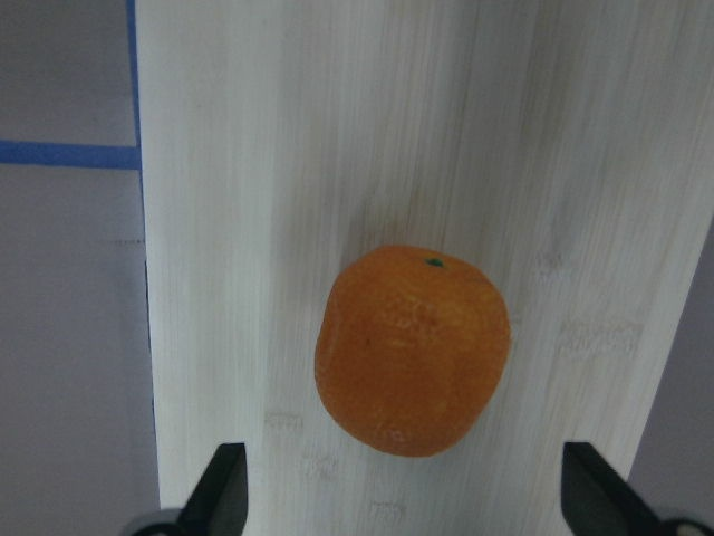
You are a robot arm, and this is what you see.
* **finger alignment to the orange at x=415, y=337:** right 0.5 centimetres; up 3.7 centimetres
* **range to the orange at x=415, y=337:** 15.9 centimetres
